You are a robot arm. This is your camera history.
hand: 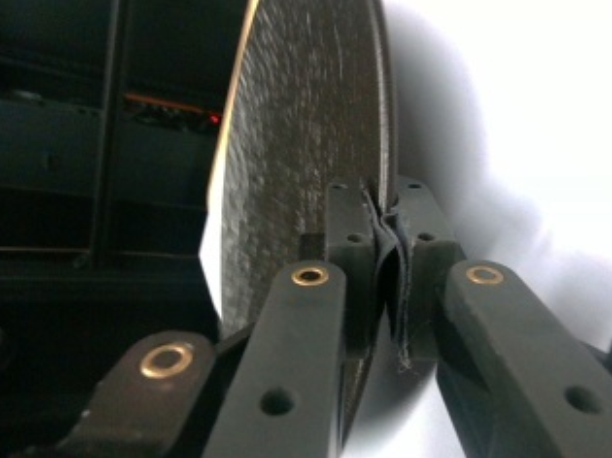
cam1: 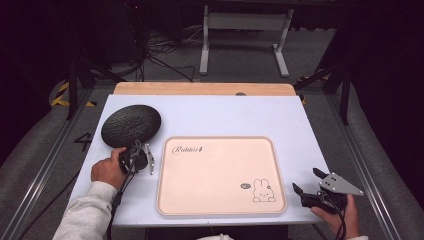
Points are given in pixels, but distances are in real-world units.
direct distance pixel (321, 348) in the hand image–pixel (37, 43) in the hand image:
68.2 inches
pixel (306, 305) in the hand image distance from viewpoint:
2.8 inches
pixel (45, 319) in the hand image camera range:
46.8 inches
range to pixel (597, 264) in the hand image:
3.4 inches
